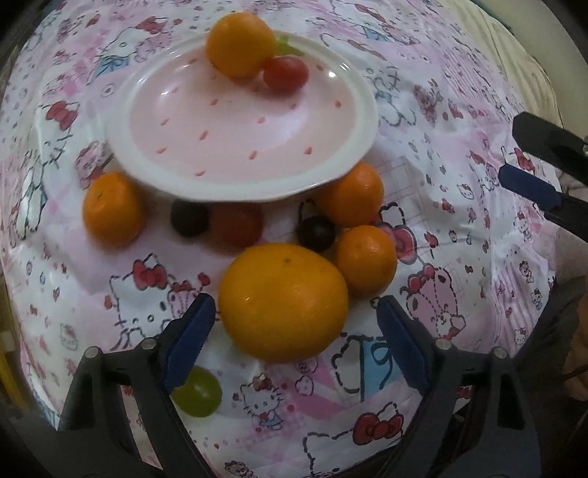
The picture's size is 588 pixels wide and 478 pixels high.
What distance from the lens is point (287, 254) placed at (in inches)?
4.15

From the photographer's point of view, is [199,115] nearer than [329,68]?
Yes

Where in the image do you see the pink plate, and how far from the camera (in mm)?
[243,179], 122 mm

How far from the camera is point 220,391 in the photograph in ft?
0.328

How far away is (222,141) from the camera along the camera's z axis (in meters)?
0.140

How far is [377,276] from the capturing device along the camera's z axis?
0.115m

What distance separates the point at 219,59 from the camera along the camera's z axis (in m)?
0.125

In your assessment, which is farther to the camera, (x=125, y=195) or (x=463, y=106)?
(x=463, y=106)

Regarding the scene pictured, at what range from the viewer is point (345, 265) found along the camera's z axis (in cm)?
11.6

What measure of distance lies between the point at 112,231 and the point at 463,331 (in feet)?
0.802

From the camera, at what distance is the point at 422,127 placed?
0.176m

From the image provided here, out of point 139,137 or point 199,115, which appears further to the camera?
point 199,115

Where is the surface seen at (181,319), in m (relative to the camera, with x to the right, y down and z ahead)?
(-0.048, 0.035, 0.082)

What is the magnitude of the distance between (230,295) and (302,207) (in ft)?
0.245

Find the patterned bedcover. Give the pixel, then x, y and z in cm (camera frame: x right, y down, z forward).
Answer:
(459,154), at (17.6, -8.7, 18.3)

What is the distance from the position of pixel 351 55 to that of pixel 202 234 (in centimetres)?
21.9

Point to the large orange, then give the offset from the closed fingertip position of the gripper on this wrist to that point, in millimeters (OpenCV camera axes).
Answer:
[283, 301], offset (-5, -8, -40)

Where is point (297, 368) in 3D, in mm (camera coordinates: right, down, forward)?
(1, 77, 115)

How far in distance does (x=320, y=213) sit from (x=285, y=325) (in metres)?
0.078

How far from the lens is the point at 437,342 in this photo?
0.067 meters
